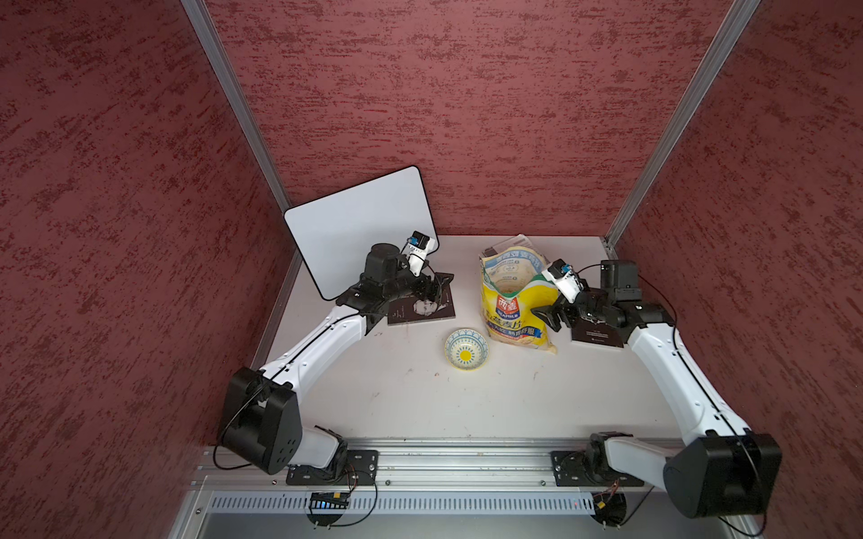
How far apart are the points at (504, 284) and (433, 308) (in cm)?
23.9
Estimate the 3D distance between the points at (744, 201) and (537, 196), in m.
0.533
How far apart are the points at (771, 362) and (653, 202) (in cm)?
55.8
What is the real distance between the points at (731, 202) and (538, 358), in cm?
60.1
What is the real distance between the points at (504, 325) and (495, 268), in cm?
15.2
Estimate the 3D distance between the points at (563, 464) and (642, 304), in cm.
43.3
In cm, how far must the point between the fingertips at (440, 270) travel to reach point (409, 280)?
12.5
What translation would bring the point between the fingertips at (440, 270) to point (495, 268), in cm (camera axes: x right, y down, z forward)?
14.8, -0.5, 6.1
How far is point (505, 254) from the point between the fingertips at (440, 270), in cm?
18.0
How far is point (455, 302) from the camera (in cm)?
105.9
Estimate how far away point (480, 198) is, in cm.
113.6
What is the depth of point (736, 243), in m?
0.748
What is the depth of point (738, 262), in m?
0.740
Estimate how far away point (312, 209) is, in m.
0.879
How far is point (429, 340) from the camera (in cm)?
96.4
